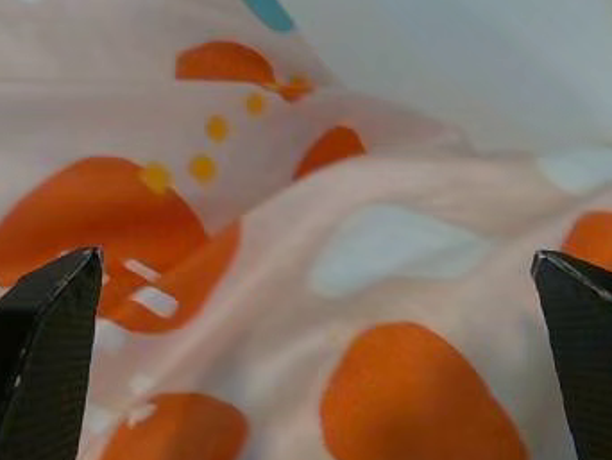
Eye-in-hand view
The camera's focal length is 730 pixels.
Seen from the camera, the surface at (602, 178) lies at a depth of 18 centimetres.
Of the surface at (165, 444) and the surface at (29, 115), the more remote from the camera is the surface at (29, 115).
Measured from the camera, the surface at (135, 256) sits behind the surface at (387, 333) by 6 centimetres.
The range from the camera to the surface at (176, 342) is 18 centimetres.
